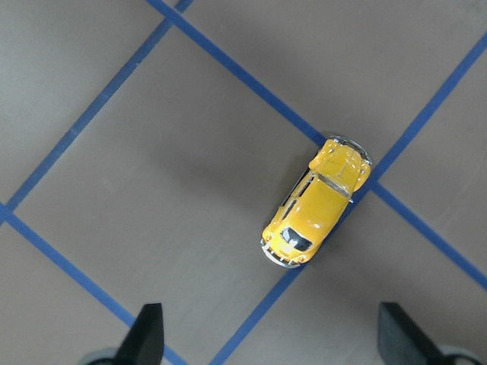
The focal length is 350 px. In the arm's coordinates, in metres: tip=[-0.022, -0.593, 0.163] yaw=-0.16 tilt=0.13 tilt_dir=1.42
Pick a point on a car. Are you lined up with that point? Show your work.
Car: at (313, 207)
Where the gripper would land: (259, 249)
Gap right in the image ≈ 0.043 m
Gap up in the image ≈ 0.040 m
Image right, in the arm's axes = (cos(yaw), sin(yaw)) = (cos(-0.16), sin(-0.16)) = (0.987, -0.159)
Image up, in the arm's axes = (-sin(yaw), cos(yaw)) = (0.159, 0.987)
Move = gap right × image right + gap up × image up = 0.043 × (0.987, -0.159) + 0.040 × (0.159, 0.987) = (0.049, 0.033) m
Goal = tip + move = (-0.022, -0.593) + (0.049, 0.033) = (0.027, -0.560) m
Length of the move = √(0.049² + 0.033²) = 0.059 m
Lined up (within 0.02 m)? 0.059 ≥ 0.02, so no
